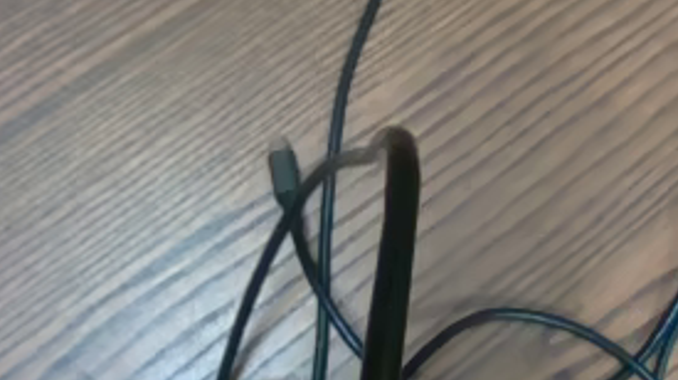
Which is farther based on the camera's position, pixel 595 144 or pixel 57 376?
pixel 595 144

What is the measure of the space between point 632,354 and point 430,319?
0.09 meters

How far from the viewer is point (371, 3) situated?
359 mm

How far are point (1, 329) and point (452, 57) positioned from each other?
0.720 feet

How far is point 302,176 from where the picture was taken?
341 millimetres

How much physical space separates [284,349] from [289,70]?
4.71 inches

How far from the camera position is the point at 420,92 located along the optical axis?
13.80 inches

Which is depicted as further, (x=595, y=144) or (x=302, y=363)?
(x=595, y=144)

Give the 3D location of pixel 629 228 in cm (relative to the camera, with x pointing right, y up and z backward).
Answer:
(12.5, -1.6, -33.7)

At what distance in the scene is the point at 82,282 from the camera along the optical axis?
13.03 inches

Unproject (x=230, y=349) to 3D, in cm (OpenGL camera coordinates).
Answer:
(-4.3, -6.4, -32.5)

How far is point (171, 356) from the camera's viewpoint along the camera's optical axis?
32.5 cm

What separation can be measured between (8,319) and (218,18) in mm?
153

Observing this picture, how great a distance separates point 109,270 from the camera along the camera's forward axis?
332 mm

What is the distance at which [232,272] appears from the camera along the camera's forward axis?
1.091 feet

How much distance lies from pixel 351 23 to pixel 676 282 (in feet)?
0.59

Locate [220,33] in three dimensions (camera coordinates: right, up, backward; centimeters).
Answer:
(-5.1, 6.9, -35.6)

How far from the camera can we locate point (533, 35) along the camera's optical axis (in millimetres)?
357

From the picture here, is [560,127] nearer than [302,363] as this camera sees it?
No

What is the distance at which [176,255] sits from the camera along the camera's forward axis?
0.33m
